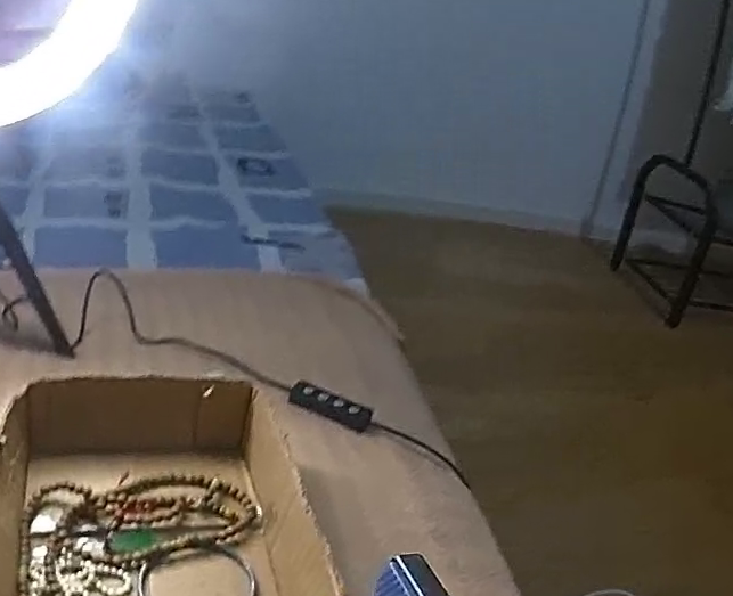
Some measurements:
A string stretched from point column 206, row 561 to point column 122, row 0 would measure 35 centimeters.
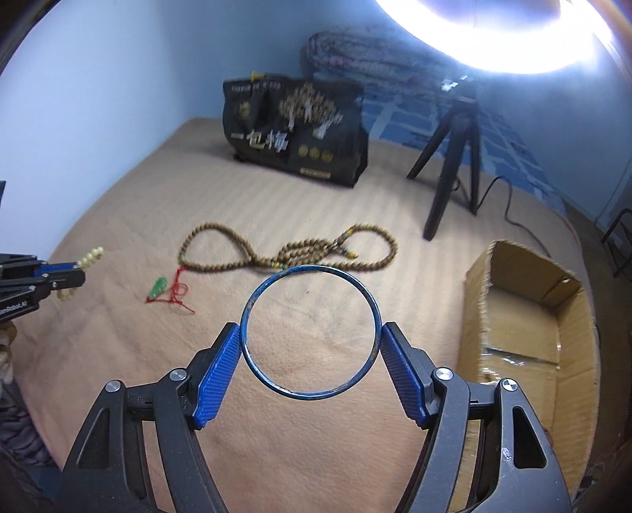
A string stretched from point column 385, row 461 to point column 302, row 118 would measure 39 centimeters.
